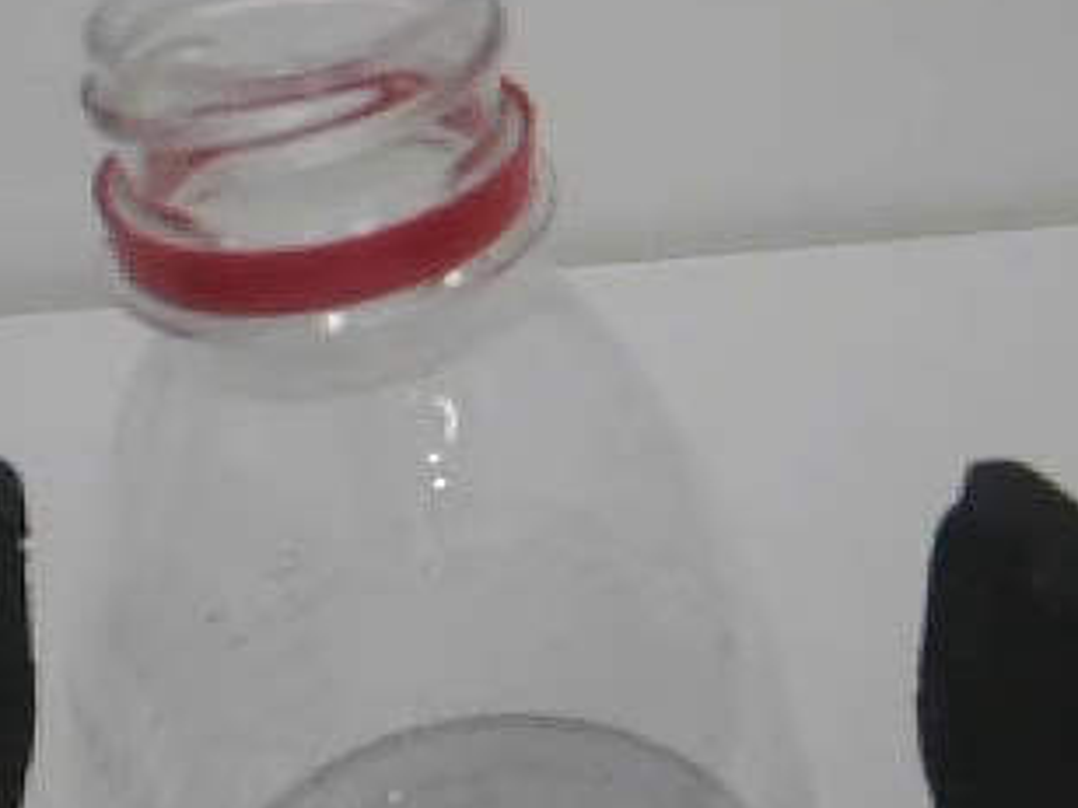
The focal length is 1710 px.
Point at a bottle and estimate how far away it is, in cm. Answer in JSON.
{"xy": [407, 550], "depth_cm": 39.8}
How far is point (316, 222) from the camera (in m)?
0.499
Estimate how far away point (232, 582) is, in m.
0.396
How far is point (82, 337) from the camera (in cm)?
50.5
